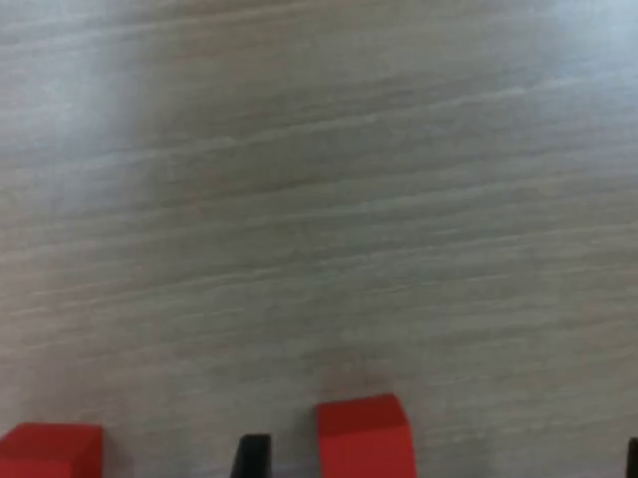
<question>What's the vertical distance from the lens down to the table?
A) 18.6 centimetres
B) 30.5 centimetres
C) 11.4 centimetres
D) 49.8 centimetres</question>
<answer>A)</answer>
